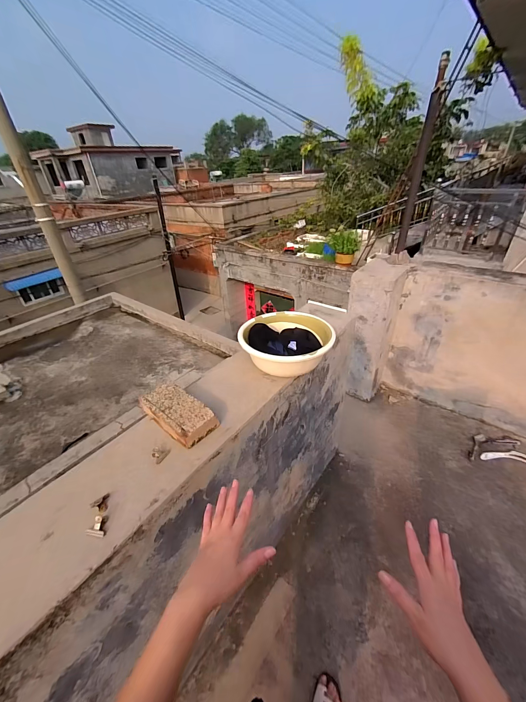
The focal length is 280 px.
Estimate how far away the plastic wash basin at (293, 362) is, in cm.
97.6
